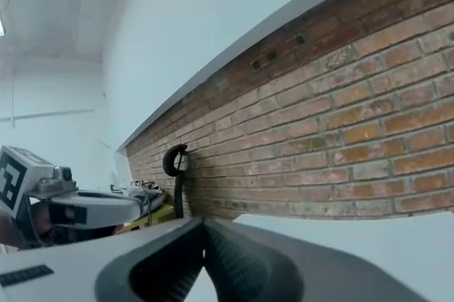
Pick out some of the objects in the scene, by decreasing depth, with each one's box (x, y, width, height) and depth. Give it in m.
yellow object: [116, 204, 59, 31]; 1.170 m
black curved object: [162, 144, 26, 75]; 0.810 m

